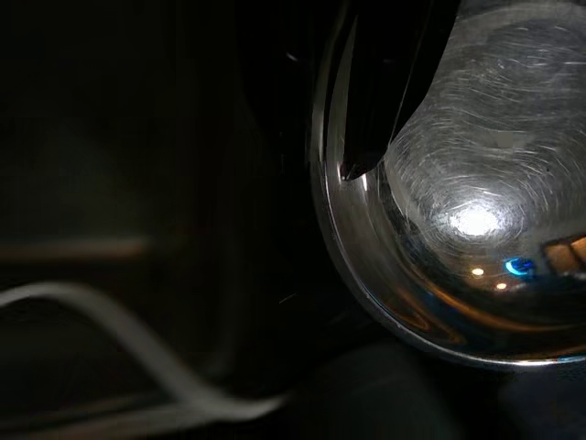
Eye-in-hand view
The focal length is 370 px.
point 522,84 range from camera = 12.9cm
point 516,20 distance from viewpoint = 11.5cm
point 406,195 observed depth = 12.7cm
